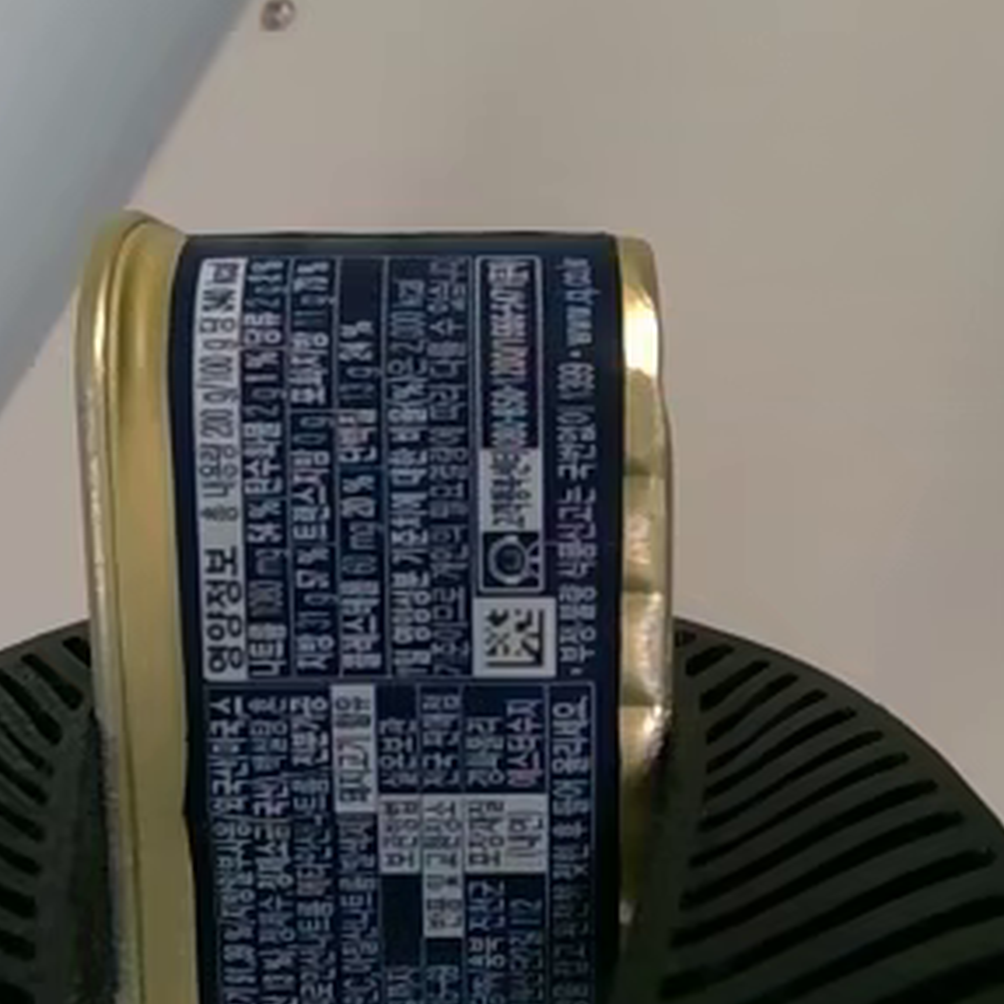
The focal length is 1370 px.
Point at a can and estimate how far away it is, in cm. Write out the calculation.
Position in the image: (379, 453)
Edge pixels: (103, 716), (669, 684)
Size in the image = sqrt((669 - 103)^2 + (716 - 684)^2) = 567 px
Real size ≈ 4.7 cm
Distance from the camera = focal length * real size / size in the image = 1370 * 4.7 / 567 = 11.4 cm
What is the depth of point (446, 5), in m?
0.485
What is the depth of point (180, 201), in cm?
50.0
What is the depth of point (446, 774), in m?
0.112
